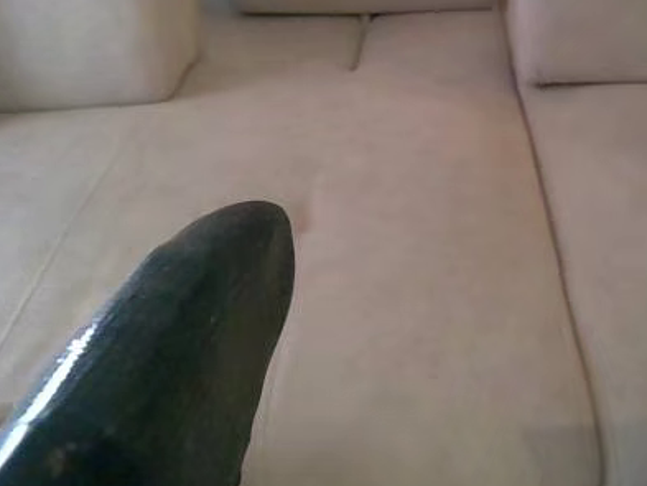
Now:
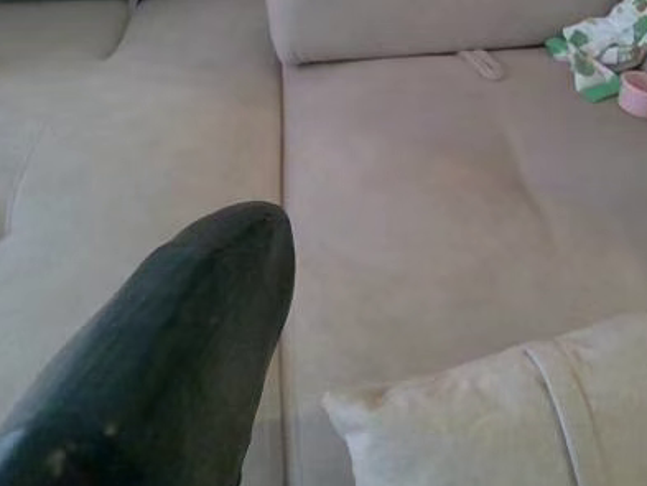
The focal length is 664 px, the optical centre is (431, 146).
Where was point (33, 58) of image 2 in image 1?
[296, 68]
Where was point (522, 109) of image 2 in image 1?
out of view
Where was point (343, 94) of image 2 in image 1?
[591, 117]
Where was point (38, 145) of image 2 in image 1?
[322, 147]
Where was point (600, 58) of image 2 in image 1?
out of view
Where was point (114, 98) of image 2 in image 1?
[378, 107]
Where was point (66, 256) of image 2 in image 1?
[368, 249]
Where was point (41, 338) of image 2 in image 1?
[363, 322]
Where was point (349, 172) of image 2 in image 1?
[614, 192]
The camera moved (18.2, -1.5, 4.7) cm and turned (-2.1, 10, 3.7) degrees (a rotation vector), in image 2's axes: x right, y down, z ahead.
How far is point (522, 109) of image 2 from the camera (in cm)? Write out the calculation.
Same point in image 1: out of view, so can't triangulate
Depth: about 90.5 cm
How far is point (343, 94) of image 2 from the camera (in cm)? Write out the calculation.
Same point in image 1: (591, 117)
Lens distortion: small
Corrected for the turn = (591, 117) rotated by (2.1, -10, -3.7) degrees = (470, 87)
Shift in x = 470 - 343 = 127 px
Pixels from centre = 470 - 431 = 39 px
Depth = (focal length * move right - pixels from centre * move ahead) / shift = (664 * 18.2 - 39 * 4.7) / 127 = (12084.8 - 183.3) / 127 = 11901.5 / 127 = 93.7 cm
